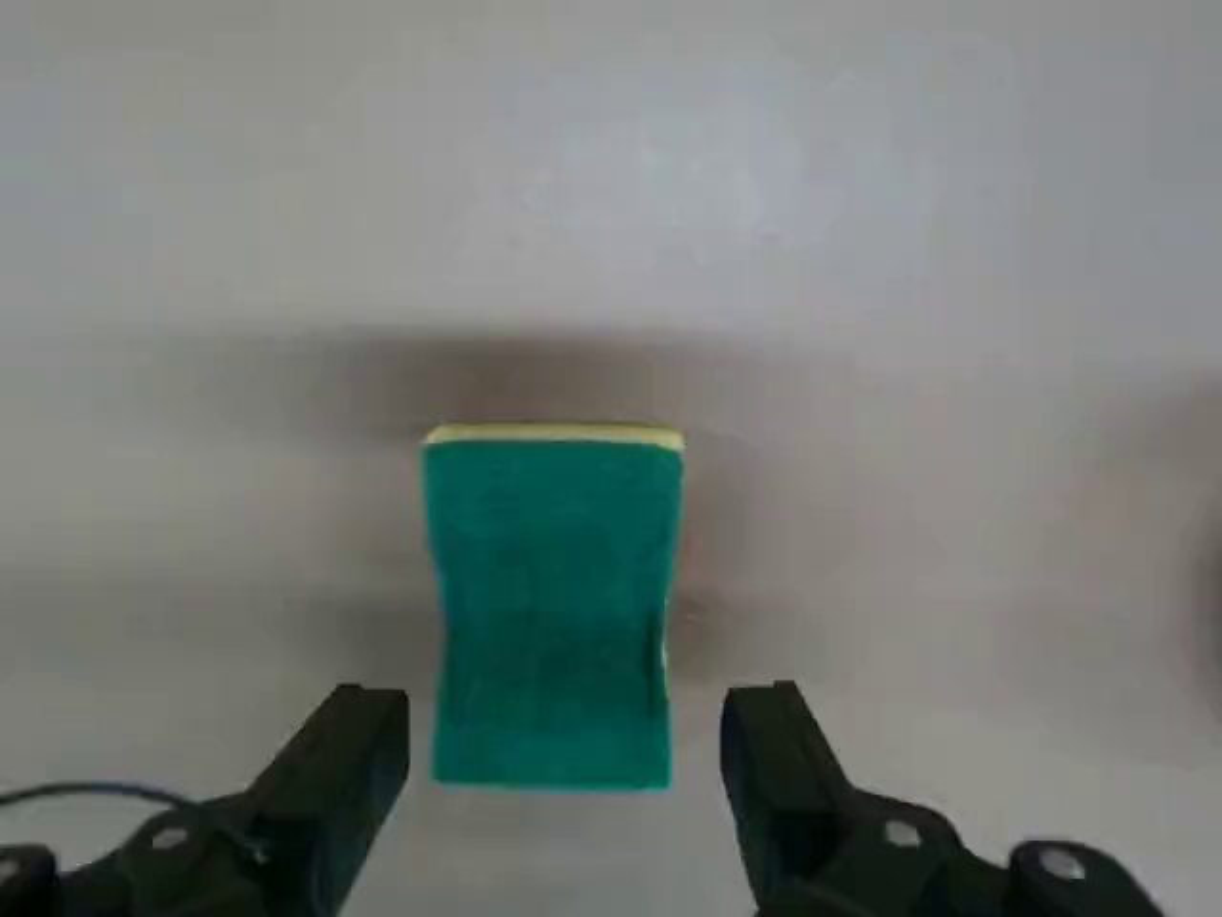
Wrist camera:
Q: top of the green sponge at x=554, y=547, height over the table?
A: 0.032 m.
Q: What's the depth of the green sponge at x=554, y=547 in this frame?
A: 0.195 m.
